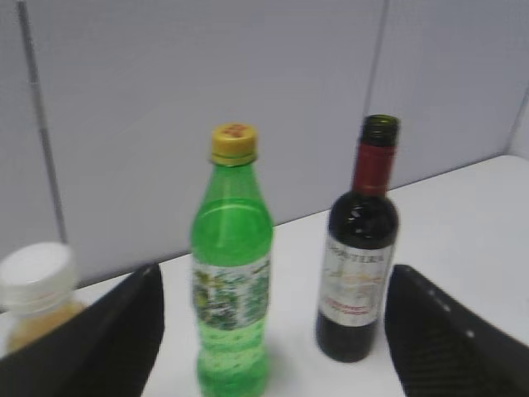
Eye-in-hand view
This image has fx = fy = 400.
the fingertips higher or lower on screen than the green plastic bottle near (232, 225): Lower.
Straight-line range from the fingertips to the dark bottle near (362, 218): 0.207 m.
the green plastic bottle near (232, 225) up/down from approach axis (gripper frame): Down 0.041 m.
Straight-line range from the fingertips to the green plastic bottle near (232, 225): 0.141 m.
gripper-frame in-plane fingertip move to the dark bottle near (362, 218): Right 0.071 m / down 0.061 m.
